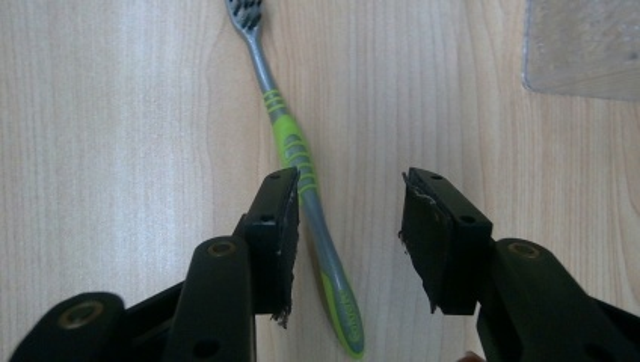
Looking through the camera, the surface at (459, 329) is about 16.9 centimetres away.
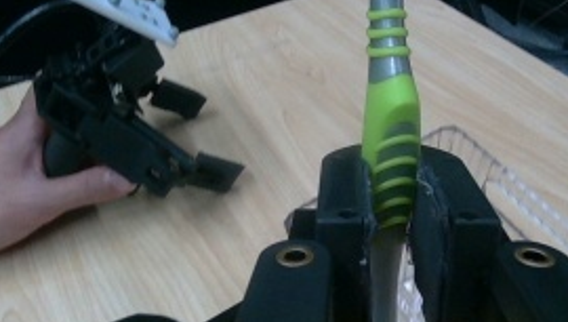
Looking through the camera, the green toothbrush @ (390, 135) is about 9.1 centimetres away.
